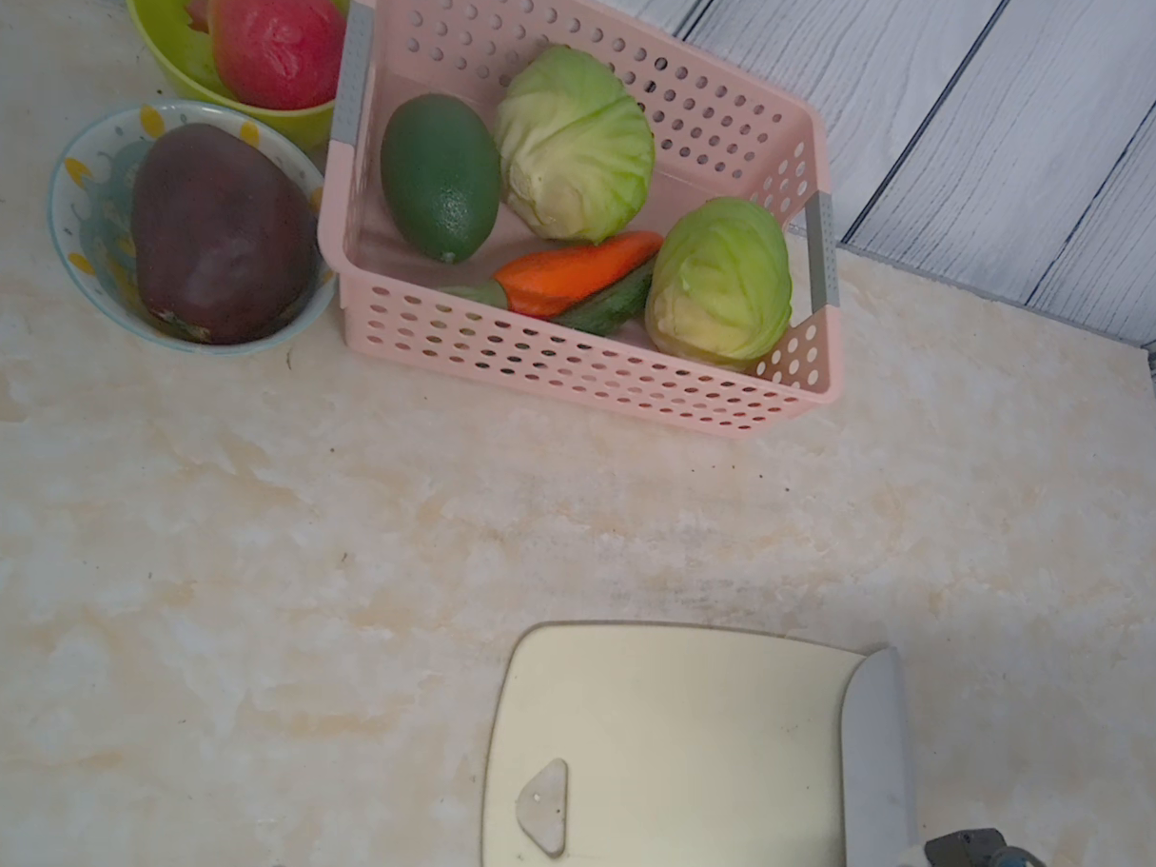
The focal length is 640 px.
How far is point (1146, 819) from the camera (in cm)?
51.7
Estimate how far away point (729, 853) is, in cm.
37.5
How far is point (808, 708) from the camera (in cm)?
41.8
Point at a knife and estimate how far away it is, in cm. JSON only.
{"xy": [876, 738], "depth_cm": 43.3}
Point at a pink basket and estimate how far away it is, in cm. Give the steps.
Pixel: (451, 20)
Edge pixels: (550, 395), (634, 21)
Apparent span = sqrt((634 - 550)^2 + (395 - 21)^2) = 383 px
Real span ≈ 21.8 cm
Distance = focal length * real span / apparent span = 640 * 21.8 / 383 = 36.4 cm
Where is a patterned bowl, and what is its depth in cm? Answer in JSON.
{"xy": [96, 170], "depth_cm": 28.9}
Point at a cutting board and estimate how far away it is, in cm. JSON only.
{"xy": [660, 817], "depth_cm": 36.4}
